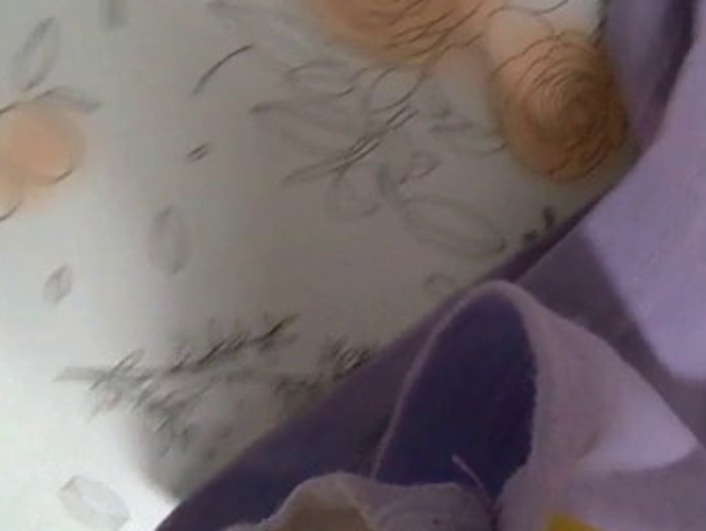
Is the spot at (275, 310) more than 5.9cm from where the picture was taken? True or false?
true
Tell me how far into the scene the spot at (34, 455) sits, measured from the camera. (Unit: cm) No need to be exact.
about 14cm
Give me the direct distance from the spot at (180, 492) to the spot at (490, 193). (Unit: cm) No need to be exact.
about 7cm
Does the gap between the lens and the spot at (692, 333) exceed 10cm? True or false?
true
